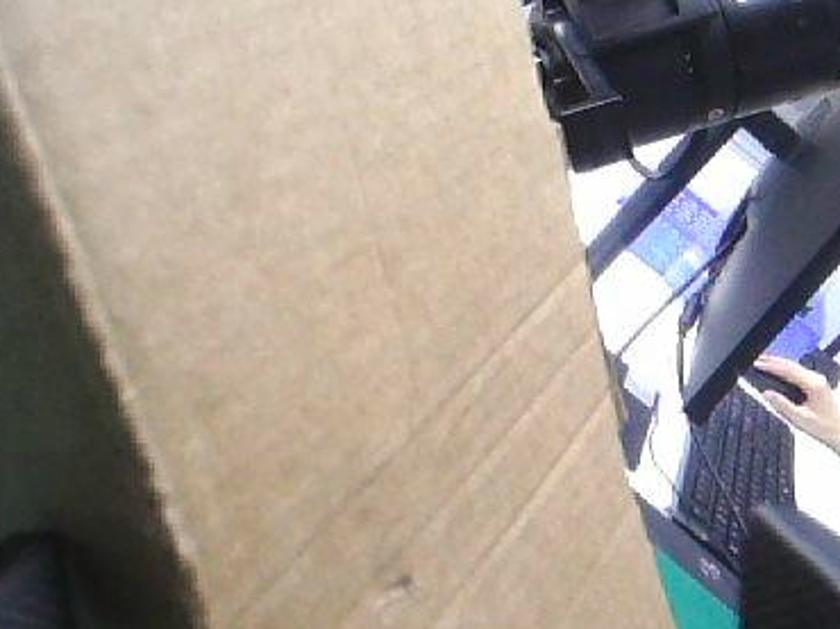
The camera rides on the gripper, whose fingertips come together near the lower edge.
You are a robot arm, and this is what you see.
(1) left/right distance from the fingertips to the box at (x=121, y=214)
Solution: 2.7 centimeters left
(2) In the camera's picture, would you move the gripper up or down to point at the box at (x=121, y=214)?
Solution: Up
